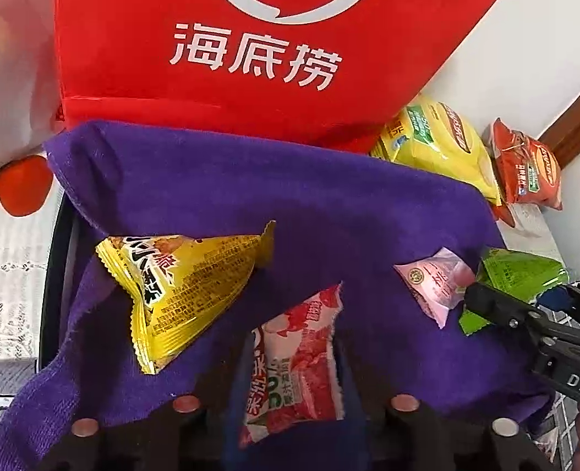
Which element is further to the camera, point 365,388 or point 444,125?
point 444,125

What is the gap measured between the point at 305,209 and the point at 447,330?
0.452 feet

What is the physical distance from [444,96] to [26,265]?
45.1cm

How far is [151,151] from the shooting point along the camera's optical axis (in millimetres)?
186

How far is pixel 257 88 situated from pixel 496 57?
337 millimetres

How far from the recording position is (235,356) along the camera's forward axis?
0.097 m

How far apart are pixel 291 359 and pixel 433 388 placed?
0.425 ft

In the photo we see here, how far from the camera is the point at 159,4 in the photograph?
0.420 ft

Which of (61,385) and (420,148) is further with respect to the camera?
(420,148)

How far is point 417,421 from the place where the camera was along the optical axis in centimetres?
6.4

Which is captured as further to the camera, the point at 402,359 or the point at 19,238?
the point at 402,359

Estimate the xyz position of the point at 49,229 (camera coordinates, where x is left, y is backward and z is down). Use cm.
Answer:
(14.4, -16.6, -0.6)

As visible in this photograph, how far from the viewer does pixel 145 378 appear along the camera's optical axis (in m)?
0.143

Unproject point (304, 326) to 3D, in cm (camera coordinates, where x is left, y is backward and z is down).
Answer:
(-0.6, -13.3, 3.6)

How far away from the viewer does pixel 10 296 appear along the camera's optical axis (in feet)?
0.446

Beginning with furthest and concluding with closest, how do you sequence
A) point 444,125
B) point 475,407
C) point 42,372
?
point 444,125 → point 475,407 → point 42,372

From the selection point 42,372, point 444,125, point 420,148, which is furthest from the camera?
point 444,125

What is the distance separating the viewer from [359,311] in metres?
0.208

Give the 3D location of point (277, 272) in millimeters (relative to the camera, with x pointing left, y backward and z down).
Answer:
(7, -201, 22)

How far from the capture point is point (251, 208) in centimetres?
21.8

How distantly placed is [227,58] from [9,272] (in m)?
0.172

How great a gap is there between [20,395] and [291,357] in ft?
0.370

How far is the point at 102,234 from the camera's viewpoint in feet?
0.503
